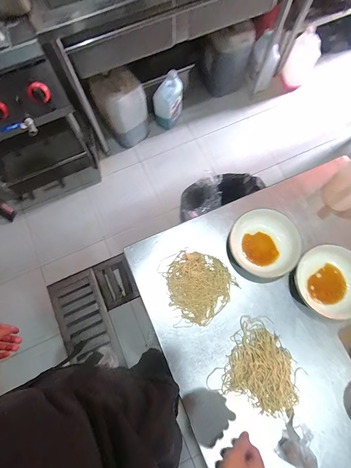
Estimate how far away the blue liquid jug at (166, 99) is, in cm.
164.4
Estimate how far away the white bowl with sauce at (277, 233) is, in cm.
63.8
